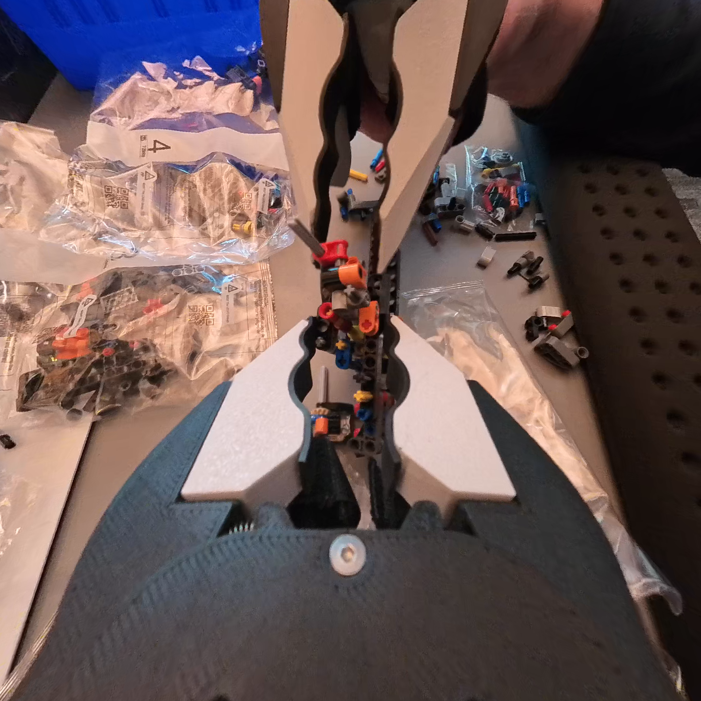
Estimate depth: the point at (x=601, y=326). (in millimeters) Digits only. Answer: 189
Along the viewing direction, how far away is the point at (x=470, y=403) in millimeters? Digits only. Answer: 84
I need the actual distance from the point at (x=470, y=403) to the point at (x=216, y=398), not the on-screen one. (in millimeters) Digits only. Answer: 74
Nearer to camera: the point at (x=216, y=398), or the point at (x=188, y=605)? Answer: point at (x=188, y=605)
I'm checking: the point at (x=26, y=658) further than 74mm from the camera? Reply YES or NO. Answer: YES.
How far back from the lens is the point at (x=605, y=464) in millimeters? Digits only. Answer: 175
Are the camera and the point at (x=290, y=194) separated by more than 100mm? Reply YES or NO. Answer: YES.
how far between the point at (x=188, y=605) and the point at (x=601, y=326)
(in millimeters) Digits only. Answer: 241
